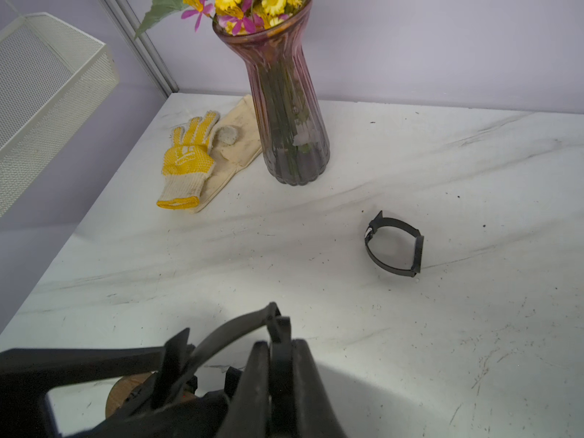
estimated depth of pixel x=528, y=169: 335 mm.
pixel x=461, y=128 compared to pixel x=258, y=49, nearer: Pixel x=258, y=49.
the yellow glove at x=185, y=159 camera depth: 420 mm.
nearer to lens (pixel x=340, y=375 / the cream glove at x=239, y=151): Pixel x=340, y=375.
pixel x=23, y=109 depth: 349 mm.
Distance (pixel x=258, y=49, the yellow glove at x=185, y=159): 255 mm.
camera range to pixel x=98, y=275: 380 mm.
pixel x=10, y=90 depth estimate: 333 mm.
